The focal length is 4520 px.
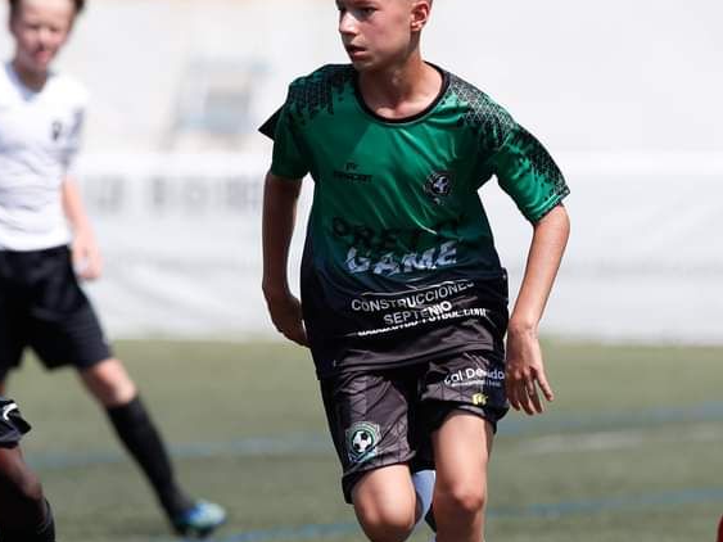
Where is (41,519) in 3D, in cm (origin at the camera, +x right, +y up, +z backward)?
(-85, -66, -1198)

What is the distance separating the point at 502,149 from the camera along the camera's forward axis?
11209mm

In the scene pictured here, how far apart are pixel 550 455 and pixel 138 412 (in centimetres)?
663

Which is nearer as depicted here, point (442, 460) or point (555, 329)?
point (442, 460)

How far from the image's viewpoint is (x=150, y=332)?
44.2 meters

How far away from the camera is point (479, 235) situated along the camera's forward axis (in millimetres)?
11418

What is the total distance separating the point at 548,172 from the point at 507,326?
1.35 feet

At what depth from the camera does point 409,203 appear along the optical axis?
11.2 m

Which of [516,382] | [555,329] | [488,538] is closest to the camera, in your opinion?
[516,382]

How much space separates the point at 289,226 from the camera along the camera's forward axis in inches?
455

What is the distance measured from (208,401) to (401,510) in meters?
21.0

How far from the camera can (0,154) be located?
18.9 meters

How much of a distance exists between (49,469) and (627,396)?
9434mm

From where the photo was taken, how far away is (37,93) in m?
19.2

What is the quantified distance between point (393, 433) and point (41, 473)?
12.6 meters

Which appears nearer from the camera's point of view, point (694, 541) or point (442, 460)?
point (442, 460)

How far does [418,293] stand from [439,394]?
0.28m

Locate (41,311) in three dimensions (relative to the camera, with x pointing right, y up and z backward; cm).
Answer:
(-133, -17, -1887)

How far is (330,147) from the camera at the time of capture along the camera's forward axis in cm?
1128

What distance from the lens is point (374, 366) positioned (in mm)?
11280

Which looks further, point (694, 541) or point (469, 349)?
point (694, 541)

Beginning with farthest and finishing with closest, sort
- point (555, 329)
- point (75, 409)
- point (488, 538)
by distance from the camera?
point (555, 329) → point (75, 409) → point (488, 538)

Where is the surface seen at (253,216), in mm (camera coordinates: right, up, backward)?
(-1050, 531, -44031)
